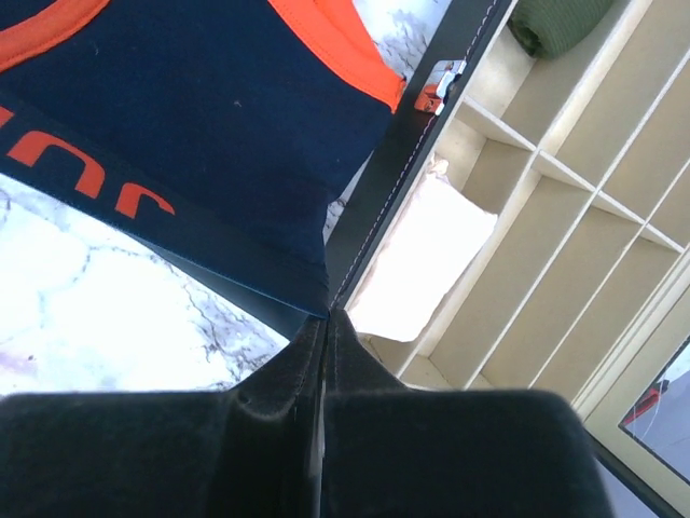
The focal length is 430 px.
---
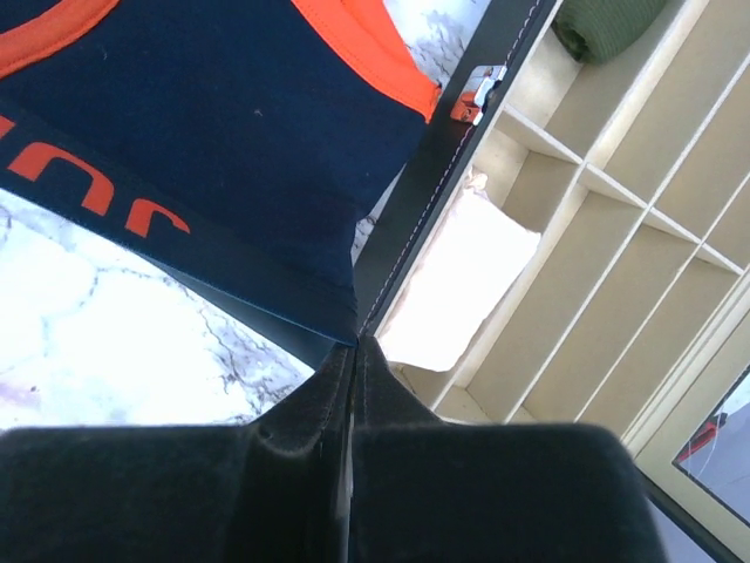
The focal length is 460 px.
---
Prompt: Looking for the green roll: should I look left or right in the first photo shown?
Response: Right.

